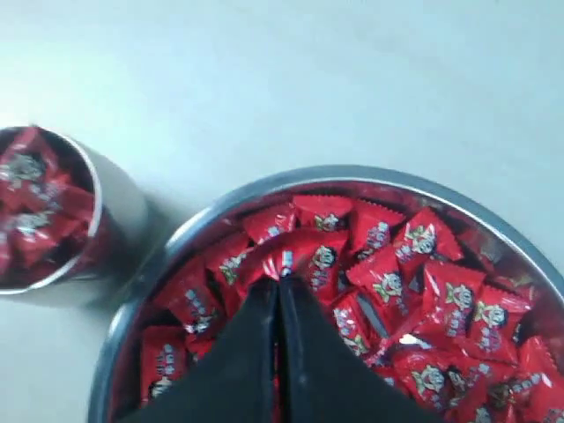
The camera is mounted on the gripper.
Is the width of the red candy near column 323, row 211 small enough for fingers that open to 0.042 m? (Y/N)
Y
State which way the bowl near column 406, row 193 must move sideways for it to be horizontally centred in the photo.
left
What should the robot do to move the red candy near column 323, row 211 to where the bowl near column 406, row 193 is? Give the distances along the camera's left/right, up/down and forward/back. Measure in metres.
0.040 right; 0.009 up; 0.003 back
